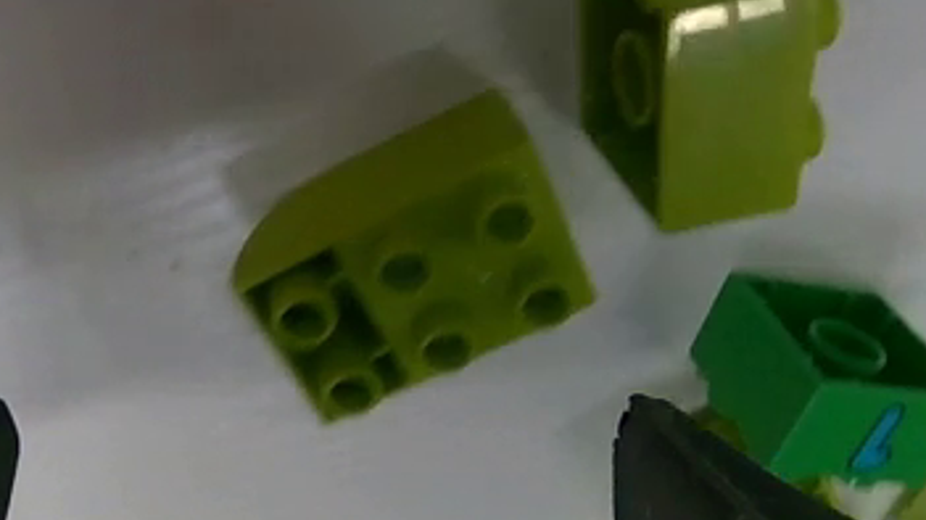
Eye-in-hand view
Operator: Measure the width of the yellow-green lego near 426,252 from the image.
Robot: 1.8 inches
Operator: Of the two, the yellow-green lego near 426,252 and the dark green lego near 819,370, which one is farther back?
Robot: The dark green lego
